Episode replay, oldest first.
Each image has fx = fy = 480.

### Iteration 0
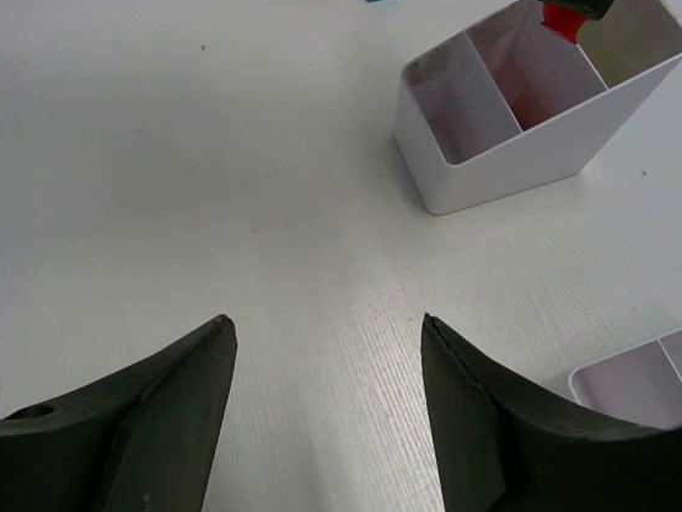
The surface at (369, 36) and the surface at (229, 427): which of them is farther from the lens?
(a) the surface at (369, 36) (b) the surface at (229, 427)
(a)
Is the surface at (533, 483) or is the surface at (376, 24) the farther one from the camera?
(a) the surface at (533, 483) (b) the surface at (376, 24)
(b)

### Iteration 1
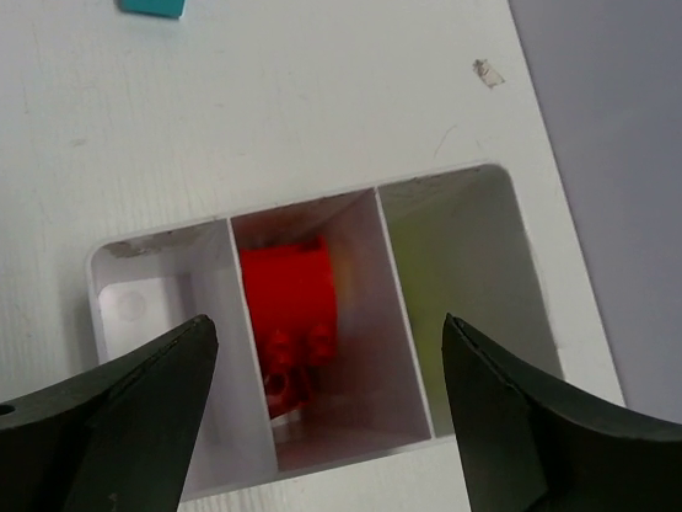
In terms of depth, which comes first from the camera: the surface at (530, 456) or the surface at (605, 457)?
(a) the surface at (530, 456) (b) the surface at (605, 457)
(b)
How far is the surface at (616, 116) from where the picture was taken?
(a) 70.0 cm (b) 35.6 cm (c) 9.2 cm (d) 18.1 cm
(b)
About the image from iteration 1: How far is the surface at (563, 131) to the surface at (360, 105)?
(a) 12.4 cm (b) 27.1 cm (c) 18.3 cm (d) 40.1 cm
(c)

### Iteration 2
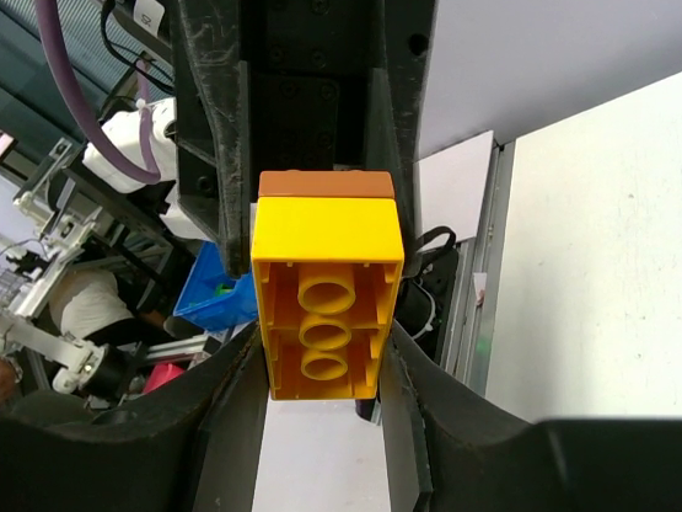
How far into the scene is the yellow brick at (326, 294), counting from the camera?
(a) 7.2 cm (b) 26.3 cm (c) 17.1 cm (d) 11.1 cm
(d)
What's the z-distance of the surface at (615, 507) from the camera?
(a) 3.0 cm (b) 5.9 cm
(a)
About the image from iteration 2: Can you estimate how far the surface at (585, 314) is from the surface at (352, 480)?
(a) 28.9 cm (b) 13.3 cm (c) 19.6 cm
(a)
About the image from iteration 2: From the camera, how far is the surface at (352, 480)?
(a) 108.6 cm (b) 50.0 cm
(b)
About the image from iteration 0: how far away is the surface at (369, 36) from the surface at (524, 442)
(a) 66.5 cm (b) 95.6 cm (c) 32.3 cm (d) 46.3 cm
(d)
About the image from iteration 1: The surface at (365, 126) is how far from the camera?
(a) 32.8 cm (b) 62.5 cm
(a)
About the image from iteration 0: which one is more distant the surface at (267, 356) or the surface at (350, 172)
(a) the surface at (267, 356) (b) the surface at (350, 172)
(b)
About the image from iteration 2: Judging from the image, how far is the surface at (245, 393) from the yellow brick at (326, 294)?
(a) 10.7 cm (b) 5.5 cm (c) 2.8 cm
(c)
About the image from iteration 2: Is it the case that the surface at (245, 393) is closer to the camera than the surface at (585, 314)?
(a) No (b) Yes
(b)
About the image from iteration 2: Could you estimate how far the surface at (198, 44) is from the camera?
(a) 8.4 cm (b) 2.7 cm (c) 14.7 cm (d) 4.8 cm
(c)
